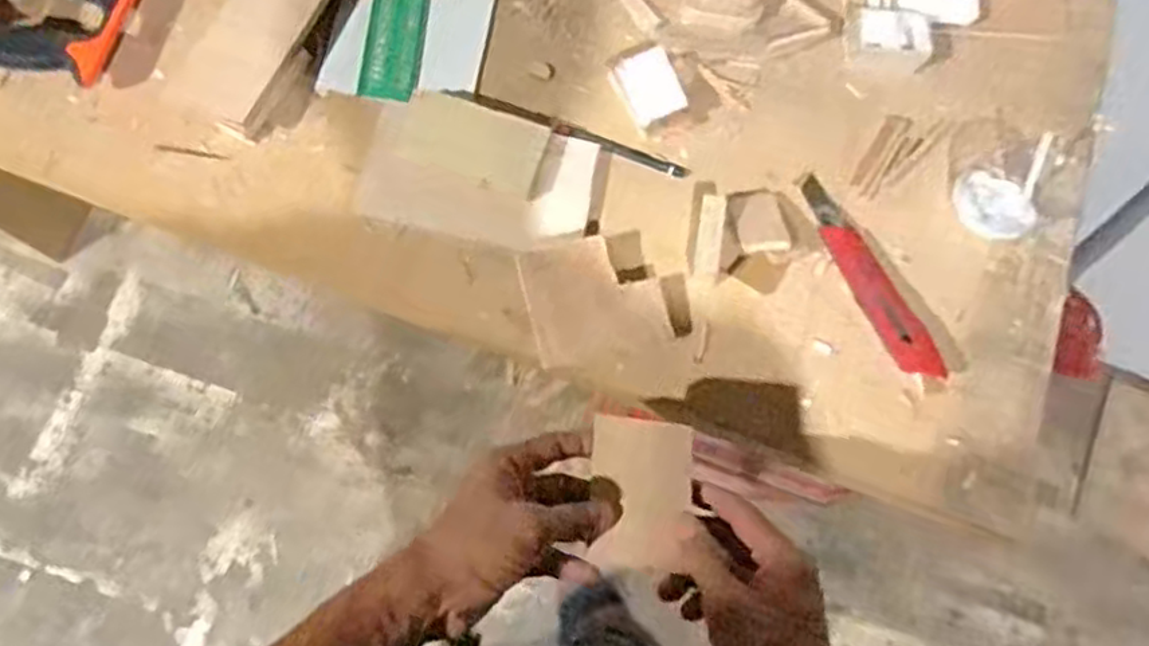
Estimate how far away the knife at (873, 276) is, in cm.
63.8
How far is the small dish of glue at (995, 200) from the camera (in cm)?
66.2
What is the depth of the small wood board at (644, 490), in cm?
50.0
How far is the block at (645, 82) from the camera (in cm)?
66.3
